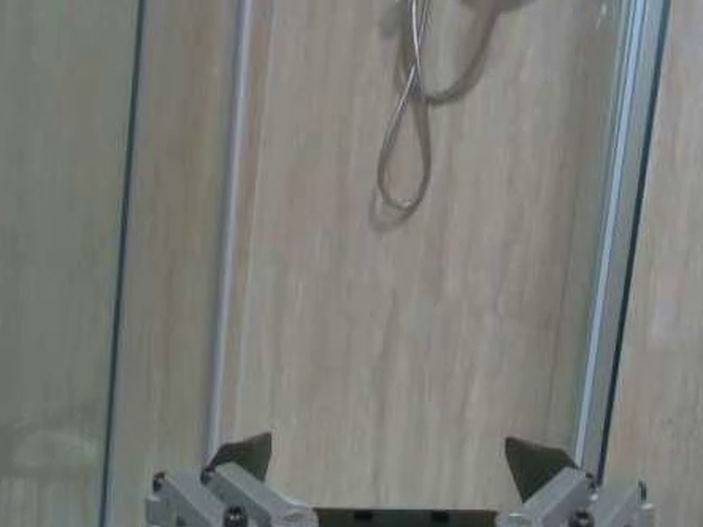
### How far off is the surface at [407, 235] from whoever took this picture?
120.2 centimeters

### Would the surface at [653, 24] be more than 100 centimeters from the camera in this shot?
no

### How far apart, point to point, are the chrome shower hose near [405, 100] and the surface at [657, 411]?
73.8 centimeters

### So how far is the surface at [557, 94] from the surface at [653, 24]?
41.4 centimeters

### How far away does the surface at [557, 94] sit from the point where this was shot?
110.4 centimeters

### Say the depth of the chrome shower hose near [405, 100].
120.9 centimeters

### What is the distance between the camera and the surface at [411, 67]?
120.5 centimeters

